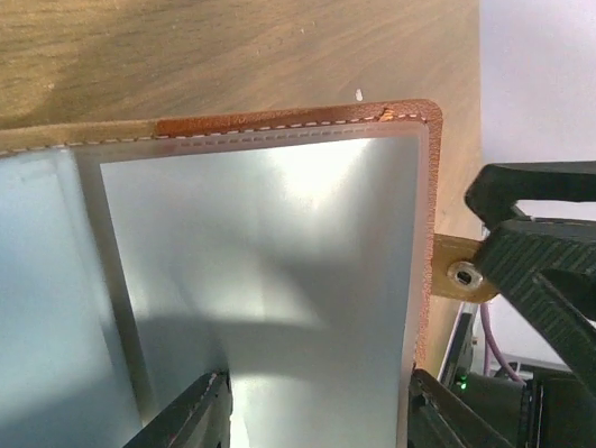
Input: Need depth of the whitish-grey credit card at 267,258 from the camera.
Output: 8.6 centimetres
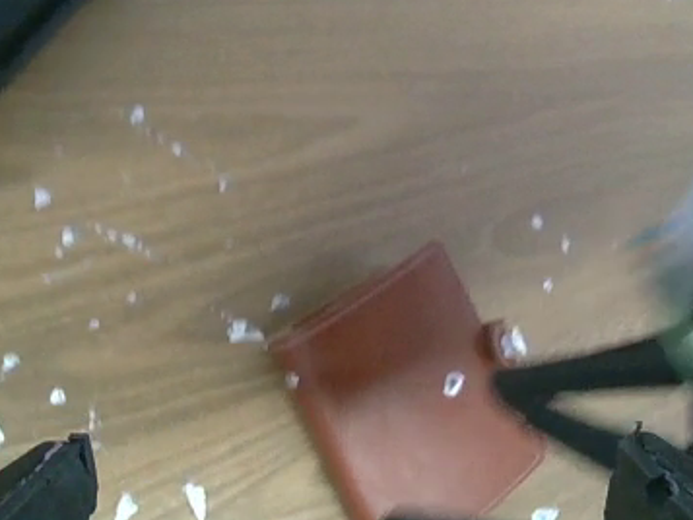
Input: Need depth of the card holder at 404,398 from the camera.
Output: 29.9 centimetres
